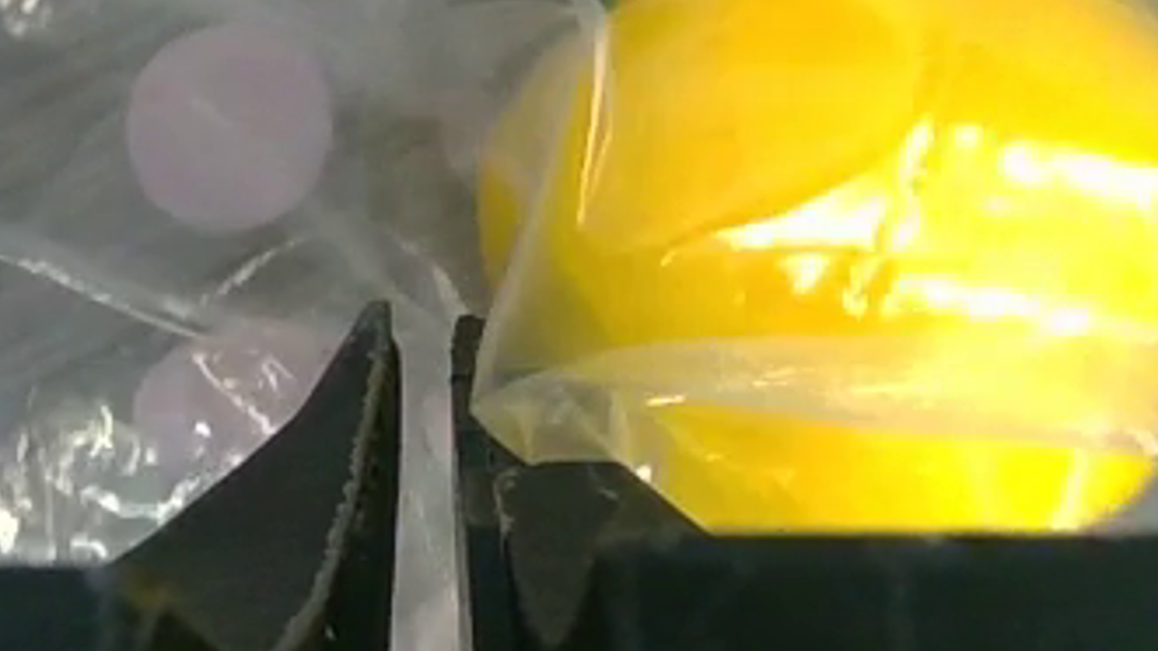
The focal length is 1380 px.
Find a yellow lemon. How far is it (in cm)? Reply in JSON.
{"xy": [879, 187], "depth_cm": 13.4}
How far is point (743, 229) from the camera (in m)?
0.14
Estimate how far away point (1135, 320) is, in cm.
13.7
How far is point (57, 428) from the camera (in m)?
0.17
